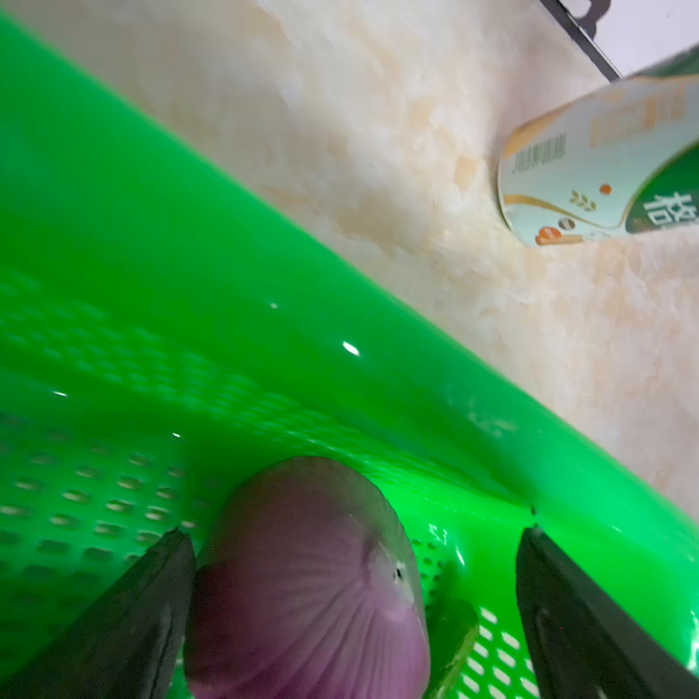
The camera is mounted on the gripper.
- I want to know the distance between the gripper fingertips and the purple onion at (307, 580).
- Around 0.011 meters to the purple onion at (307, 580).
